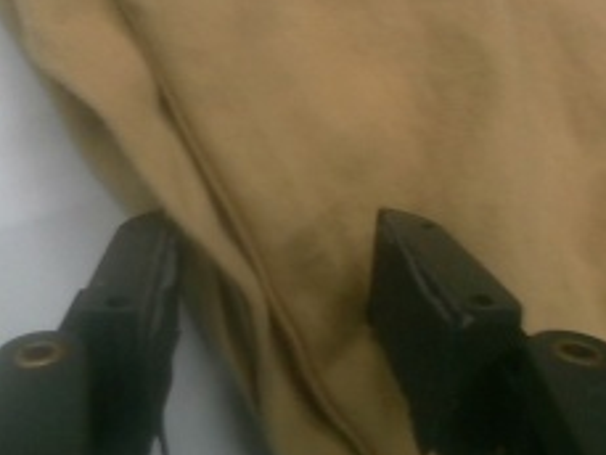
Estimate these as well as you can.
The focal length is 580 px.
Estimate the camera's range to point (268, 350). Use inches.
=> 3.4
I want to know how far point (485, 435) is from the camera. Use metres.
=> 0.077
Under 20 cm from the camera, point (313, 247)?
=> Yes
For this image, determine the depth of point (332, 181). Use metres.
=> 0.098
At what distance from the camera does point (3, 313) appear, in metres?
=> 0.095
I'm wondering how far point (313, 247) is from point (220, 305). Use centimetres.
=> 1.8
